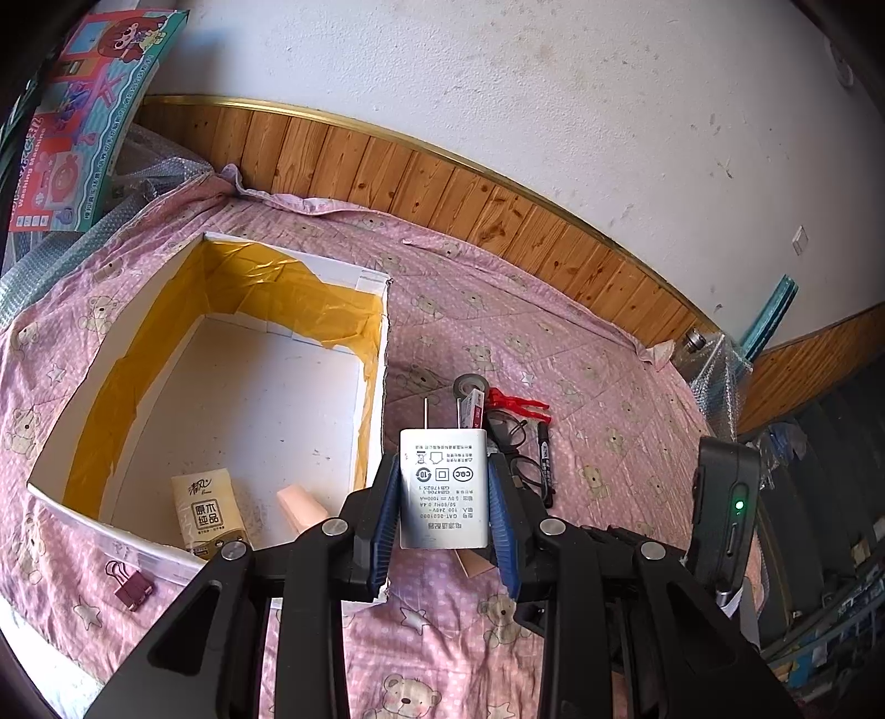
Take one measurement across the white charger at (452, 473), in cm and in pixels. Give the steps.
True size: about 2.9 cm
Edge pixels: (401, 473), (487, 473)
Size in the image = 487 - 401 = 86 px
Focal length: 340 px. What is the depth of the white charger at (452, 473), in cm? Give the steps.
Depth = focal length * true size / size in the image = 340 * 2.9 / 86 = 11.5 cm
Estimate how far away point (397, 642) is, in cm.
21.0
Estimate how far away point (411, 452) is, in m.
0.113
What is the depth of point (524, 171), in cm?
60.6
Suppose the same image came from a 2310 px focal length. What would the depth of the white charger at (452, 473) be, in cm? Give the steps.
Depth = focal length * true size / size in the image = 2310 * 2.9 / 86 = 77.9 cm
